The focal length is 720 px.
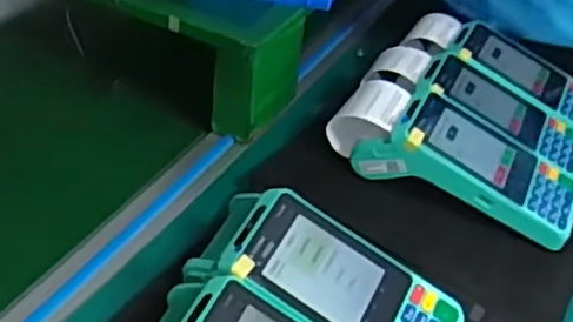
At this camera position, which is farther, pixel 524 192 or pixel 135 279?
pixel 524 192

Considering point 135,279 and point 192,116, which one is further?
point 192,116

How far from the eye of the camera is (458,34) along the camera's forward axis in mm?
719

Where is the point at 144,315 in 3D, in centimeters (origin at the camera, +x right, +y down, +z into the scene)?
(-9.6, 10.4, 48.4)

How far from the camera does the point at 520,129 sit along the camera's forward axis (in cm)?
65.1

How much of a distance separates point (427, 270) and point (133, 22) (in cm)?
32.7

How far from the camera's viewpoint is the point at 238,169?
61.9 centimetres

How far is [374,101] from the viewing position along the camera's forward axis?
61.4cm

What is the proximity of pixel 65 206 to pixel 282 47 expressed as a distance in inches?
17.76

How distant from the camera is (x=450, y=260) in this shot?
57.0 centimetres

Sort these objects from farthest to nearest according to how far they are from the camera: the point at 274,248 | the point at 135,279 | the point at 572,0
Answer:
the point at 572,0 → the point at 135,279 → the point at 274,248

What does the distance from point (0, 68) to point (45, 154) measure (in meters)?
0.127

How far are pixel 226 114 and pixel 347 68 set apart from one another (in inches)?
7.46

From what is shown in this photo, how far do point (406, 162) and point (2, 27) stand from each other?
0.579 m

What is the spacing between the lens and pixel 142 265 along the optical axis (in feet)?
1.713

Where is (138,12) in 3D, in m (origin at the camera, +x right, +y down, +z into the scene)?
(-0.132, -0.133, 0.626)

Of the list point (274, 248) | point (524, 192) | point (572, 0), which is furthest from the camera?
point (572, 0)

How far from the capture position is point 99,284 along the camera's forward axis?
20.10 inches

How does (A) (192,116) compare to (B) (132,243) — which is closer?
(B) (132,243)

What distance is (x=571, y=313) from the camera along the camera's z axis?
542 millimetres

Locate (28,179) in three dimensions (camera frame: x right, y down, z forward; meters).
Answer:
(-0.342, 0.025, 0.929)

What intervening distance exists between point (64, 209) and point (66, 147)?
0.084m

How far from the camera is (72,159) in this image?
0.950 meters
